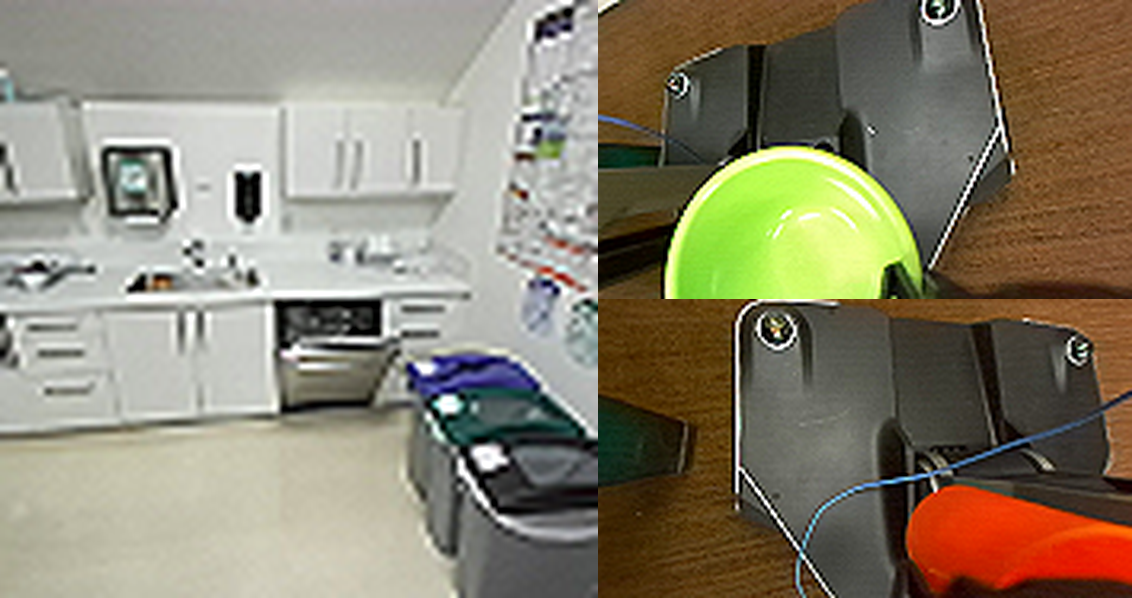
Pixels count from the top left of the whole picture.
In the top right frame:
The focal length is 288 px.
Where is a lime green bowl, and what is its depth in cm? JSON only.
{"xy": [790, 230], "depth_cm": 16.9}
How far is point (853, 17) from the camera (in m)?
0.484
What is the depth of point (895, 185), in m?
0.416
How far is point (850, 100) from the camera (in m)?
0.462
